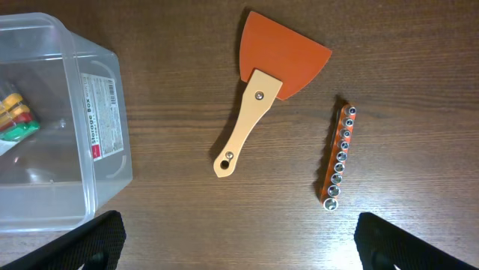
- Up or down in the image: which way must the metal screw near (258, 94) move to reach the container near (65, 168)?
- Down
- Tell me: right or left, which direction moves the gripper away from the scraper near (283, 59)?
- Left
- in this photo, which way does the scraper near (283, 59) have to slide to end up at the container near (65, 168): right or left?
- Left
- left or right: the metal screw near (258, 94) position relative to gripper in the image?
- Right
